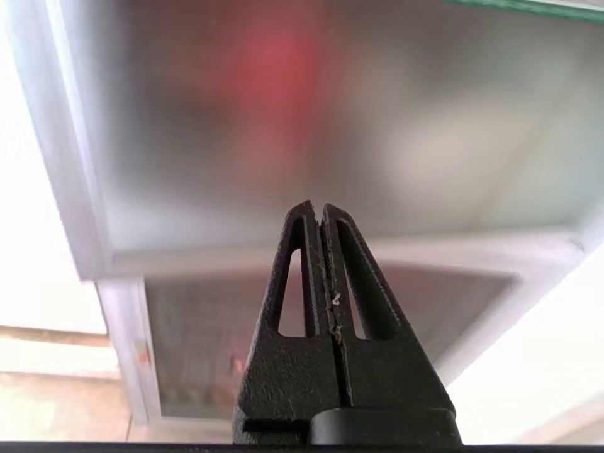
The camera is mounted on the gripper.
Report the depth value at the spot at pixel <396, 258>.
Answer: around 59.8 centimeters
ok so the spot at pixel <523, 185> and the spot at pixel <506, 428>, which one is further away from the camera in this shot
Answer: the spot at pixel <506, 428>
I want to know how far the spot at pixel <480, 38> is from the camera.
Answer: around 42.4 centimeters
